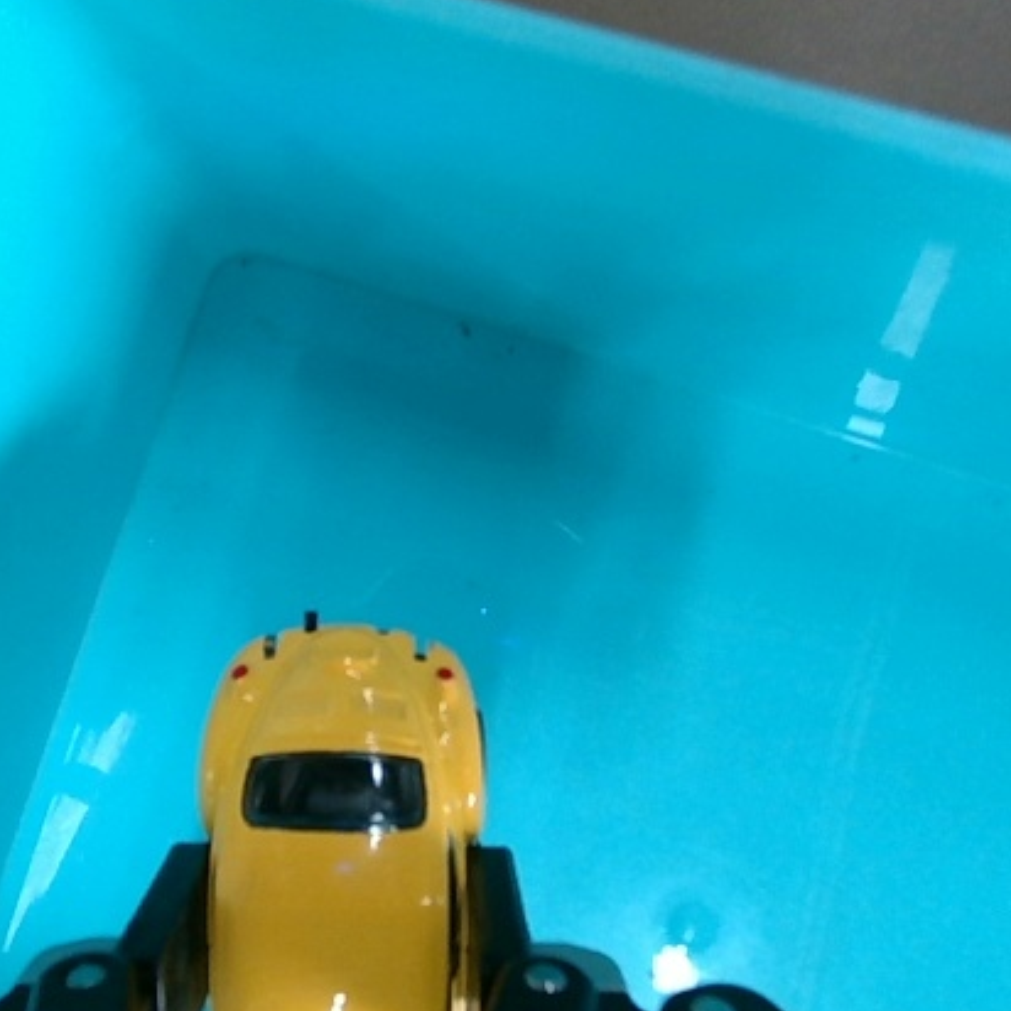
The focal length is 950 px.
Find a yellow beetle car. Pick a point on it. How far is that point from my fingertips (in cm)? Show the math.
Where the fingertips would meet: at (345, 901), depth ≈ 16.4 cm
Yellow beetle car: at (344, 734), depth ≈ 14.5 cm
Forward = object depth - fingertip depth = 14.5 - 16.4 = -1.9 cm
Right of the fingertips ≈ 0.1 cm
Down from the fingertips ≈ -3.2 cm
Total distance = √(forward² + right² + down²) = √((-1.9)² + 0.1² + (-3.2)²) = 3.7 cm
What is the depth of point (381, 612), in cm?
21.2
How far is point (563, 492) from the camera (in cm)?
20.8
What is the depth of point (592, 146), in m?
0.142
